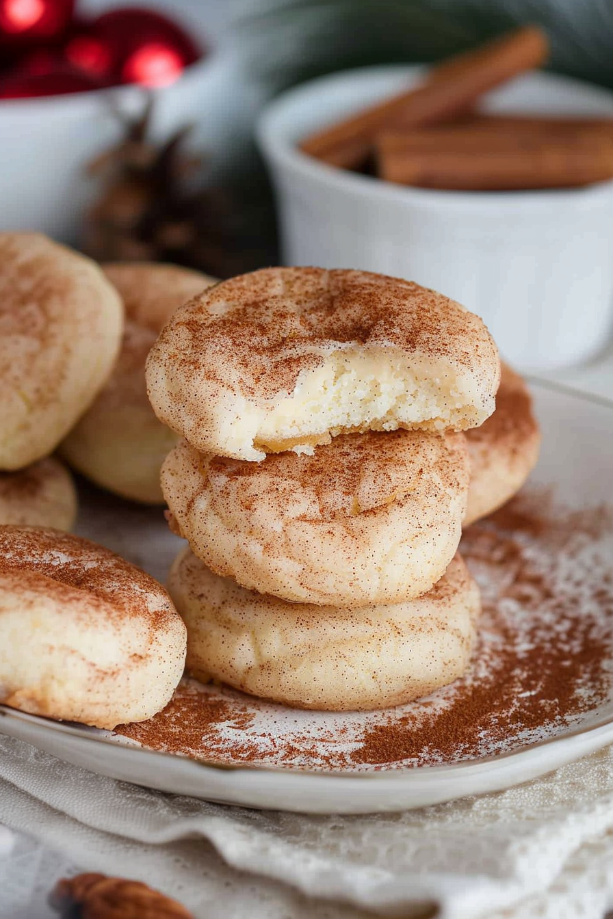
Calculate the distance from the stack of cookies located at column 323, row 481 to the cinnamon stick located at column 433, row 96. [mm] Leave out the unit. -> 207
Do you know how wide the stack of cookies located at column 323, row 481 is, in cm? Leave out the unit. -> 7.1
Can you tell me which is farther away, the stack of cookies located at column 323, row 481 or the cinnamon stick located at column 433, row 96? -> cinnamon stick
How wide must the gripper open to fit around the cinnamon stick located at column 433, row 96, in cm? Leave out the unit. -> 1.1
